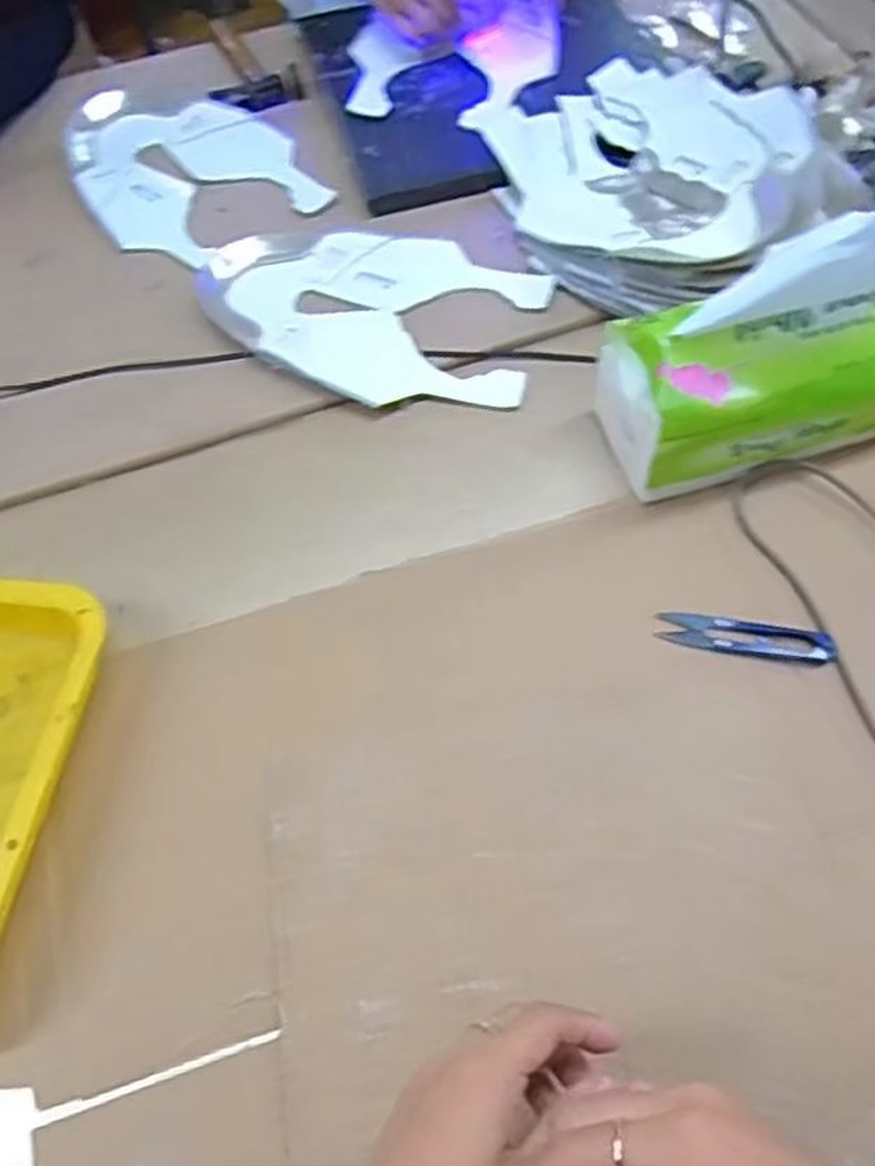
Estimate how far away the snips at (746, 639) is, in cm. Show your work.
Opposite edges: (666, 628), (836, 652)
Real size ≈ 10.5 cm
Size in pixels = √((836 − 666)² + (652 − 628)²) = 172 px
Focal length ≈ 870 px
Depth = focal length × real size / size in pixels = 870 × 10.5 / 172 = 53.1 cm
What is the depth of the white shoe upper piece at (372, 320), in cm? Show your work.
Opposite edges: (197, 275), (547, 307)
Real size ≈ 27.3 cm
Size in pixels = √((547 − 197)² + (307 − 275)²) = 351 px
Depth = focal length × real size / size in pixels = 870 × 27.3 / 351 = 67.7 cm
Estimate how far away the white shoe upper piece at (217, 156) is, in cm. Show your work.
Opposite edges: (65, 134), (332, 204)
Real size ≈ 24.9 cm
Size in pixels = √((332 − 65)² + (204 − 134)²) = 276 px
Depth = focal length × real size / size in pixels = 870 × 24.9 / 276 = 78.5 cm
